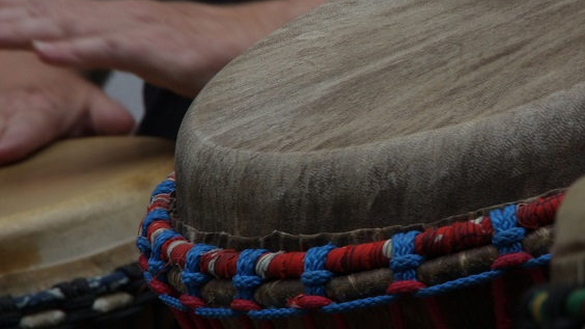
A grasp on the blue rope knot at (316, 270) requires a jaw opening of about 2 cm.
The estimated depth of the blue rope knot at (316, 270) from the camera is 118 cm.
